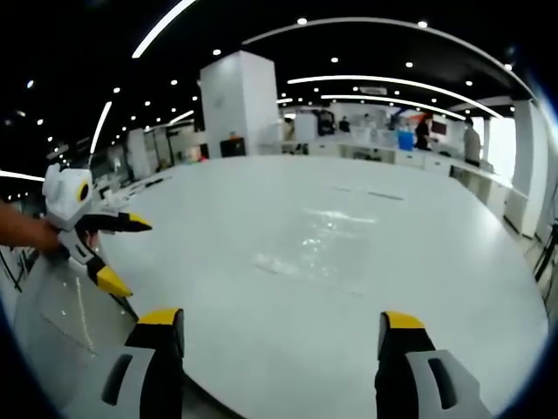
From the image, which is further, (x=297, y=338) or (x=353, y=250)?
(x=353, y=250)

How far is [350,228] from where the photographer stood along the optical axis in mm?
321

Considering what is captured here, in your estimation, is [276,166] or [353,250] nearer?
[353,250]

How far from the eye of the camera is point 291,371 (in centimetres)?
13.0

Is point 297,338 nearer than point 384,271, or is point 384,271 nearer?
point 297,338

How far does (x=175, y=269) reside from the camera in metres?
0.258

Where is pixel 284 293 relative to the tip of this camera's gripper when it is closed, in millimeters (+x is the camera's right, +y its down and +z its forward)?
(-6, 38, 88)

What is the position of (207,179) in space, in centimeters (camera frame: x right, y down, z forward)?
(-27.6, -15.0, 65.6)

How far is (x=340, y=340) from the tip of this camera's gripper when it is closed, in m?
0.091

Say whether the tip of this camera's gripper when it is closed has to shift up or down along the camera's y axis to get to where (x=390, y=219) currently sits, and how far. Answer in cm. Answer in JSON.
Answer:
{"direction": "up", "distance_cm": 5.3}

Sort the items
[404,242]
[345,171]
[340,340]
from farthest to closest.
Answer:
[345,171] > [404,242] > [340,340]

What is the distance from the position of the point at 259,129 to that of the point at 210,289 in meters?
2.042

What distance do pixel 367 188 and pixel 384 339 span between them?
0.475 meters

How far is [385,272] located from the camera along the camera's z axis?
0.727 feet

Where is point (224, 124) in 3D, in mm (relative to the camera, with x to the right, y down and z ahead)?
(-652, -1103, 1889)

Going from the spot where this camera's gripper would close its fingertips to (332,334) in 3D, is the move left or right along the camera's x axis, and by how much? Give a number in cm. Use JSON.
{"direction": "right", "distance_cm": 4.4}

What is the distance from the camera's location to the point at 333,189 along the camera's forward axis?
472 millimetres

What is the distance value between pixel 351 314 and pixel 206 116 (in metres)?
2.448

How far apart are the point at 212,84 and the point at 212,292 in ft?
7.734

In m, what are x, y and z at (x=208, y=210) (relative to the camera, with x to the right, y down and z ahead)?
(-0.174, -0.019, 0.426)

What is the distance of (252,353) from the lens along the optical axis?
0.149 metres

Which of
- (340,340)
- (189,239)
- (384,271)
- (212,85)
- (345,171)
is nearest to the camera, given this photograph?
(340,340)

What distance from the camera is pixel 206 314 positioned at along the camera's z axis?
190 millimetres

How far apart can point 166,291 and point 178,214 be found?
26.2cm

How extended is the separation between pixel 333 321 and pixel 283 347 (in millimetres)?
61

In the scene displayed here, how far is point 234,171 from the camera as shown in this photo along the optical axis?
0.705 meters

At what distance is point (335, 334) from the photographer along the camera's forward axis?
0.526 feet
